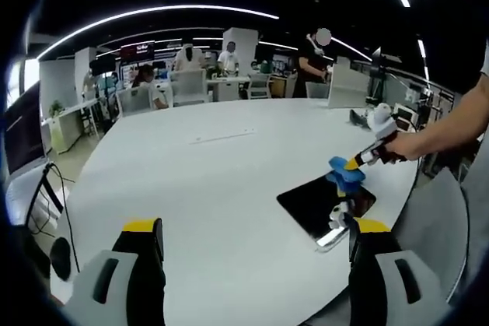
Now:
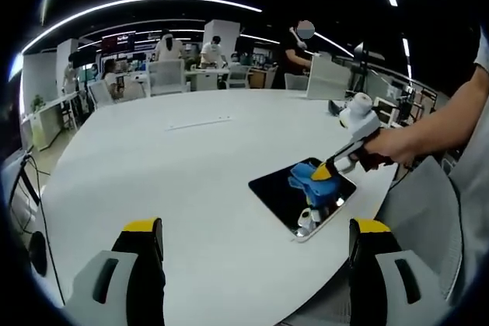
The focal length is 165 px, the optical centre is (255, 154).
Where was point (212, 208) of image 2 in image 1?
[242, 220]
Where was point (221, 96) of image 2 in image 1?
[244, 107]
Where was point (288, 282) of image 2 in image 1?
[309, 288]
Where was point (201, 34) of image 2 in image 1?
[220, 42]
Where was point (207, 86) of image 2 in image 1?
[229, 96]
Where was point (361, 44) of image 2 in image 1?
[378, 49]
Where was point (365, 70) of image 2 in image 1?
[383, 74]
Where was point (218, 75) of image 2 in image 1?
[240, 83]
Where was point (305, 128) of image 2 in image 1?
[328, 140]
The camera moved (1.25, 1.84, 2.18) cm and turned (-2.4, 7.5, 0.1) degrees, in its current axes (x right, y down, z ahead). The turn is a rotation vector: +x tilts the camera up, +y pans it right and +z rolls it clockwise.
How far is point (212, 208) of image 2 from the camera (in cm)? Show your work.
Match in image 1: (242, 220)
Lens distortion: too large to triangulate
Estimated depth ≈ 28.1 cm
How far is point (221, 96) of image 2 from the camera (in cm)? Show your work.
Match in image 1: (244, 107)
Lens distortion: small
Corrected for the turn = (244, 107) rotated by (2.4, -7.5, -0.1) degrees = (222, 99)
Shift in y = 99 − 96 = 3 px, too small to triangulate
Estimated depth ≈ 105.0 cm
